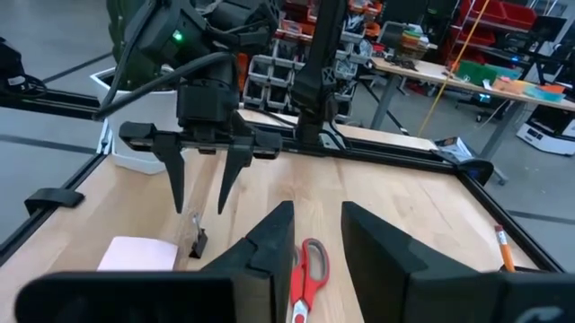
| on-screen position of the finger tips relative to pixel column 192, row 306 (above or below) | above |
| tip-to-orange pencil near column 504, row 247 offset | right 0.22 m, down 0.13 m, forward 0.16 m |
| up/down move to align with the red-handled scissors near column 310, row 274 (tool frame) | down 0.20 m |
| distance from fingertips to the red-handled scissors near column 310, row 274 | 0.28 m |
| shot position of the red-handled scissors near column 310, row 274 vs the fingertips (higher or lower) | lower |
